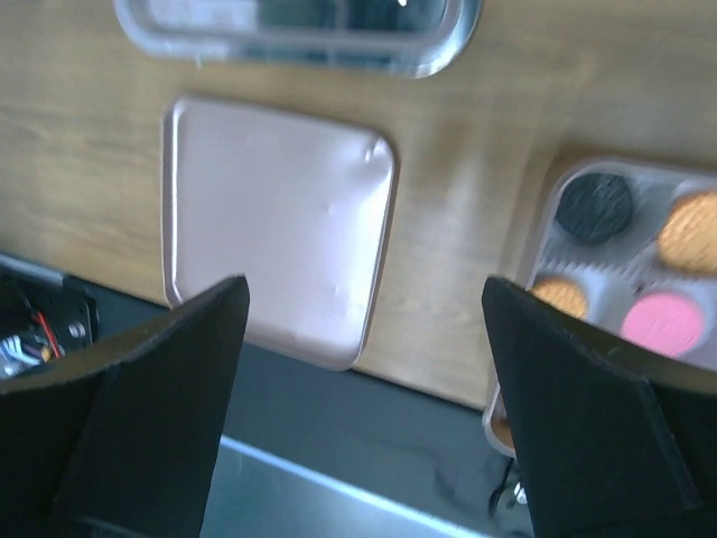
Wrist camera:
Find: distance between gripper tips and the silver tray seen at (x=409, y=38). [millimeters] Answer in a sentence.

I estimate 211 mm.

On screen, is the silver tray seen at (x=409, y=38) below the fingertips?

No.

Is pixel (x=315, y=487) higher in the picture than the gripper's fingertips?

No.

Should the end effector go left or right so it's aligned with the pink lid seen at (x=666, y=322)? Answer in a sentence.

That's right.

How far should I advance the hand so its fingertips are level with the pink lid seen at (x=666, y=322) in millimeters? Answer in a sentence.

It's 57 mm.

